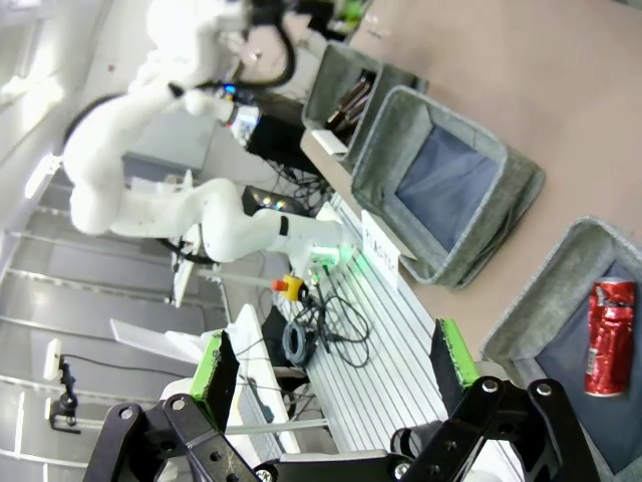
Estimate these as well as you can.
Between the red can near 609,336 and the surface at 40,248, what's the distance?
a. 1188.6 centimeters b. 710.7 centimeters c. 425.0 centimeters d. 1987.9 centimeters
c
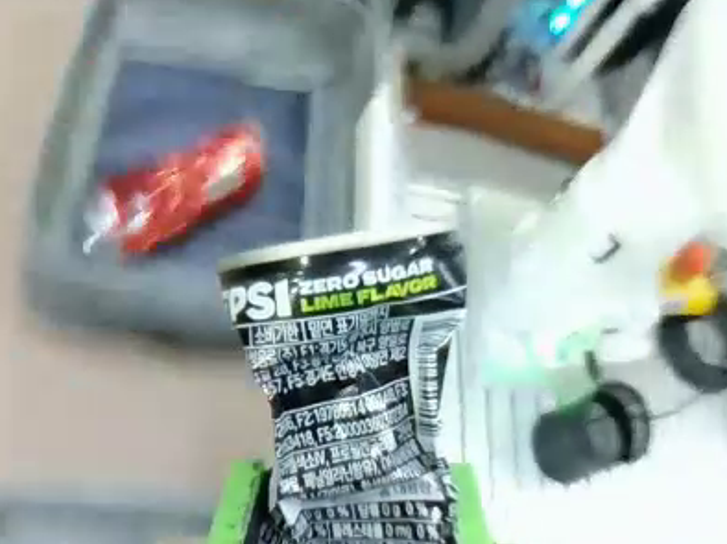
Between the surface at 294,165 and the basket near 78,165, what's the distance?
a. 17.1 centimeters b. 38.1 centimeters c. 25.5 centimeters
a
